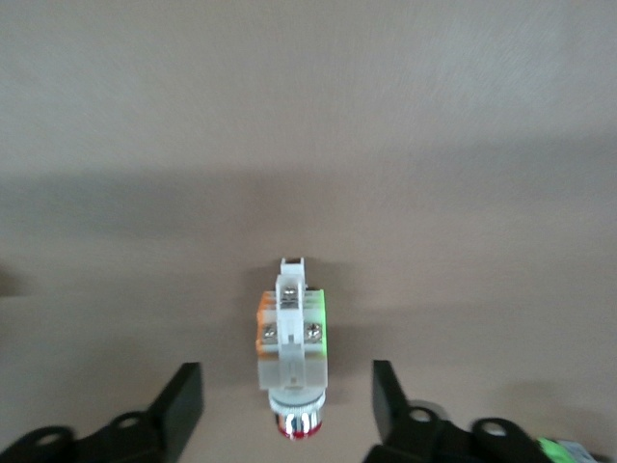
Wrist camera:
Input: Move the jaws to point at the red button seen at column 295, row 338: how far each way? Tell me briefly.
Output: 4 mm right and 20 mm up, roughly.
